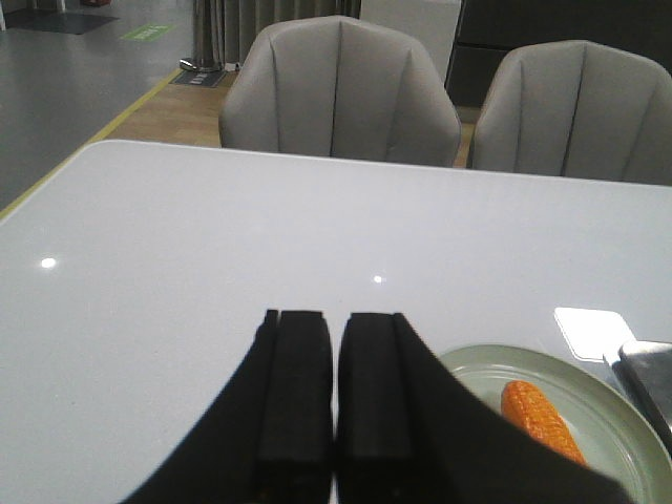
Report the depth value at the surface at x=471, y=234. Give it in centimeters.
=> The depth is 69.6 centimeters.
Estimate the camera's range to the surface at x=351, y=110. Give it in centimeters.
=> Close to 112.6 centimeters.
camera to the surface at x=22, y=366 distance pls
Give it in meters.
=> 0.444 meters from the camera.
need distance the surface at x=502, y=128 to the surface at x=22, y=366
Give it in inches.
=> roughly 37.3 inches
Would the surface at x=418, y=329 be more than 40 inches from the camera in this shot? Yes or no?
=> No.
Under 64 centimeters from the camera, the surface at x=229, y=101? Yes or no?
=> No.
